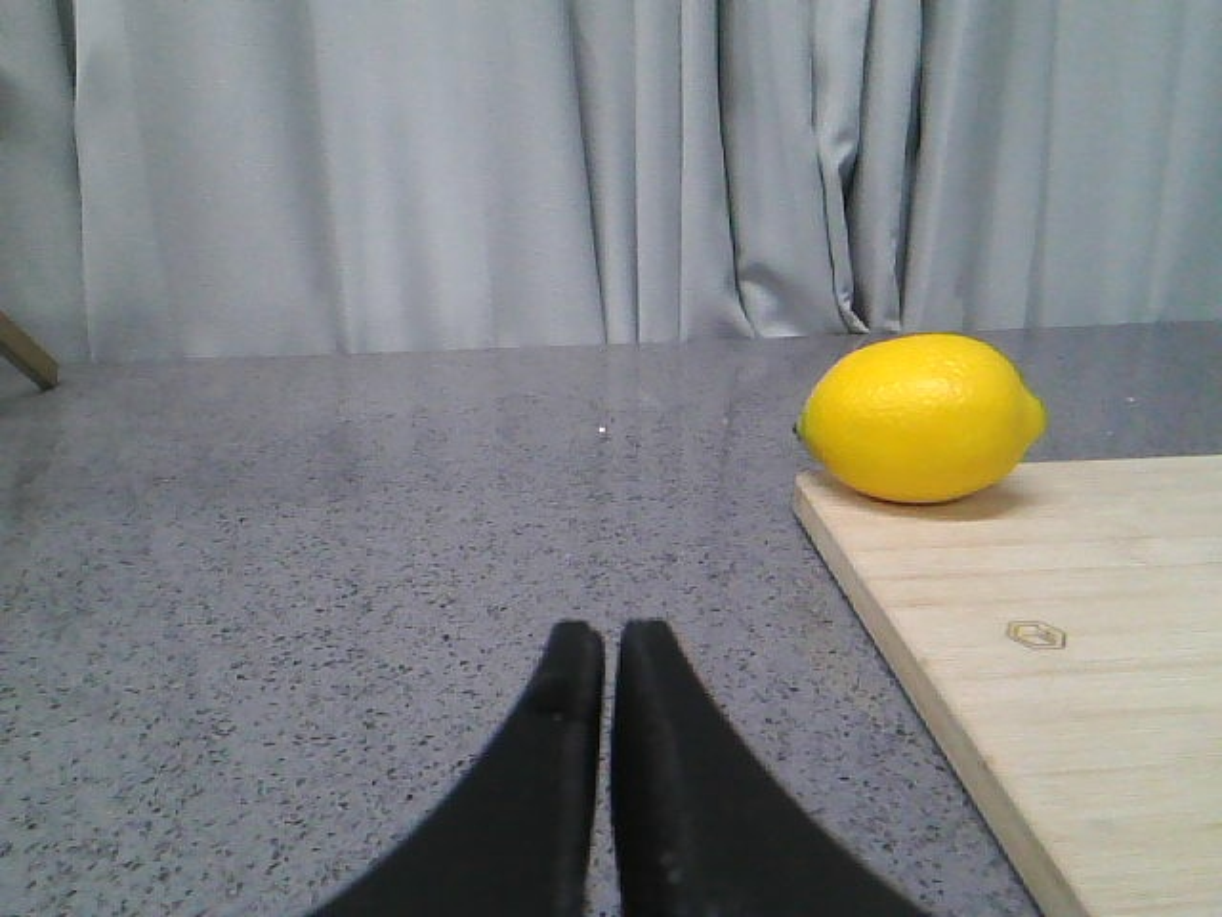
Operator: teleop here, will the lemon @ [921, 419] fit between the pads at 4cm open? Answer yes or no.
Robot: No.
